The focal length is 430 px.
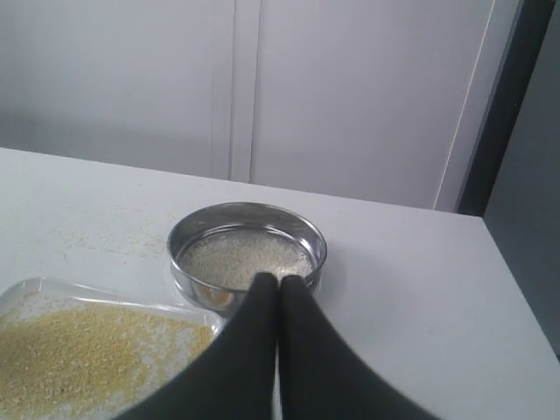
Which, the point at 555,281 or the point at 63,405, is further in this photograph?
the point at 555,281

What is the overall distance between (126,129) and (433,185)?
0.789 meters

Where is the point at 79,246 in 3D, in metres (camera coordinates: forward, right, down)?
(0.625, -0.287, 0.081)

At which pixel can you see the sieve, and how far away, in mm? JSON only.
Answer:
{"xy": [247, 254], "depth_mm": 618}

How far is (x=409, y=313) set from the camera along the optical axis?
20.79 inches

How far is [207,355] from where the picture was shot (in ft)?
0.257

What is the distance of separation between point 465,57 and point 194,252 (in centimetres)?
69.9

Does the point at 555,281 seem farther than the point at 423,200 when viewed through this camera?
No

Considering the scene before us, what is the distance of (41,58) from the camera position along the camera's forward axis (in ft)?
3.546

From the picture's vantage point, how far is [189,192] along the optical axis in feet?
2.615

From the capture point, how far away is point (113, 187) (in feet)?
2.628

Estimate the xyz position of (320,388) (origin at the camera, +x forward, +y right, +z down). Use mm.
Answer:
(65, 6, 30)

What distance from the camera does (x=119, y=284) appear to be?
1.813ft

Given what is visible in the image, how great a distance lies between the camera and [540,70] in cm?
72.7

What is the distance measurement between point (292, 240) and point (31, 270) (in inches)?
14.01

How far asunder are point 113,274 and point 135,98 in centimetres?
62.8

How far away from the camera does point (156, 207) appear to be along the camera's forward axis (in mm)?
738

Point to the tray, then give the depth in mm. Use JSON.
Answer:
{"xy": [35, 290], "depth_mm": 533}

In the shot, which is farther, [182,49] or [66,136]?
[66,136]
